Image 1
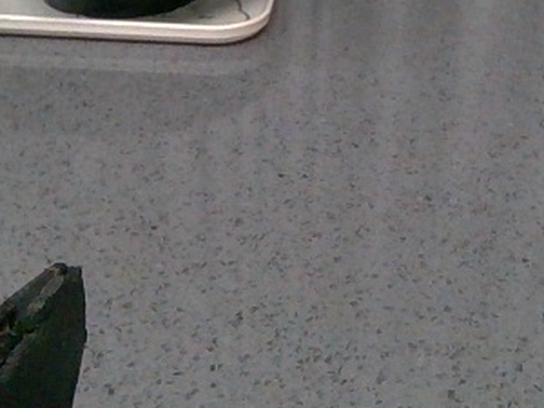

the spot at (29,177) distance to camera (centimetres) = 32.3
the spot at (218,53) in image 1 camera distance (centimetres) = 42.5
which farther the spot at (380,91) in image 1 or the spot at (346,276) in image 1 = spot at (380,91) in image 1
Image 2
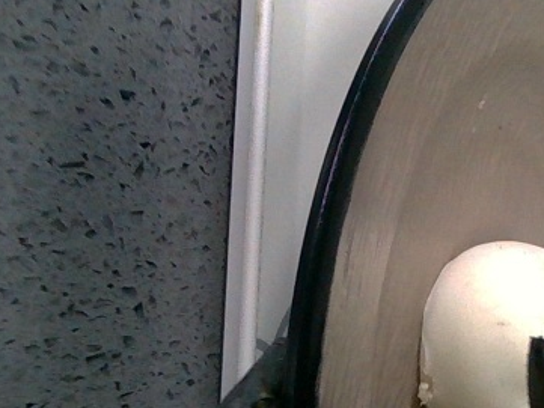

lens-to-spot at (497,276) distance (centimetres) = 13.2
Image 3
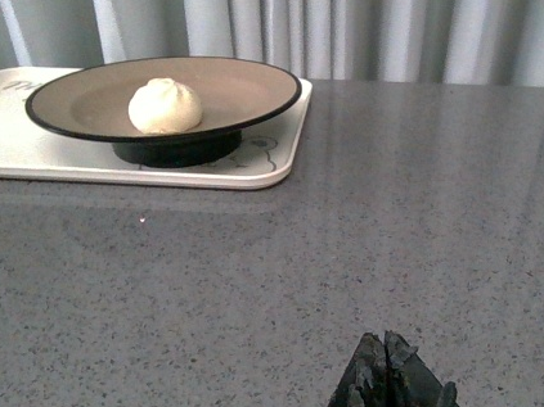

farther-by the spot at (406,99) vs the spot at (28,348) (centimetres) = 33.0
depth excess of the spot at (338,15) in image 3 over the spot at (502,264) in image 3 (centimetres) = 32.9
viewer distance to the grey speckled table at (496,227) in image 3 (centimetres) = 34.1
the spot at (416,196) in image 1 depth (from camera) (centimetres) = 30.9
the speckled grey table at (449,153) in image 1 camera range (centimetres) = 33.7
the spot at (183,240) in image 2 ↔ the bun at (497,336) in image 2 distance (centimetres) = 7.1
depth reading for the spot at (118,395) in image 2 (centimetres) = 11.7
